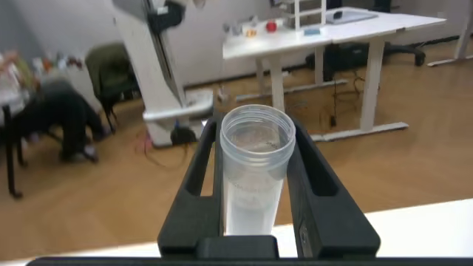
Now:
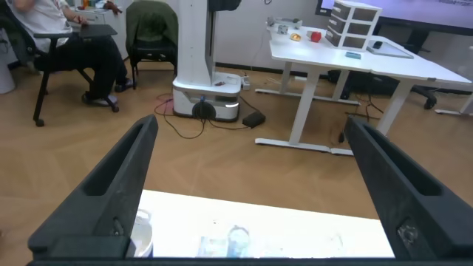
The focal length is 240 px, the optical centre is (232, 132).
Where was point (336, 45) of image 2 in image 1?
[294, 28]
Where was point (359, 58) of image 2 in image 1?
[319, 32]
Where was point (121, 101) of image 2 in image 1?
[100, 150]
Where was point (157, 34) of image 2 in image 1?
[122, 74]
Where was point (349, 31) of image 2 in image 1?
[301, 9]
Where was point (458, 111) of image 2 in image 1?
[452, 58]
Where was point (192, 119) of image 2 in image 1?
[174, 147]
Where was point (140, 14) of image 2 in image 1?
[98, 60]
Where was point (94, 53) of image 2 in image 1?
[55, 110]
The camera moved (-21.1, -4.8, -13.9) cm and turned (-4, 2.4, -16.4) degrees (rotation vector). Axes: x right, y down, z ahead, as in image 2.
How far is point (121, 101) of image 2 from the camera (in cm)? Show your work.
In image 1: (100, 150)
Lens distortion: small
Corrected for the turn = (100, 150) rotated by (4, -2.4, 16.4) degrees = (89, 93)
Disparity in x = 89 - 121 = -32 px
Pixels from centre = 89 - 232 = -143 px
Depth = (focal length × move right - pixels from centre × move ahead) / disparity = (240 × (-21.1) - (-143) × (-13.9)) / (-32) = (-5064 - 1987.7) / (-32) = -7051.7 / (-32) = 220.4 cm
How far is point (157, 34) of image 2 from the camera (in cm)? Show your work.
In image 1: (122, 74)
Lens distortion: small
Corrected for the turn = (122, 74) rotated by (4, -2.4, 16.4) degrees = (131, 23)
Disparity in x = 131 - 157 = -26 px
Pixels from centre = 131 - 232 = -101 px
Depth = (focal length × move right - pixels from centre × move ahead) / disparity = (240 × (-21.1) - (-101) × (-13.9)) / (-26) = (-5064 - 1403.9) / (-26) = -6467.9 / (-26) = 248.8 cm
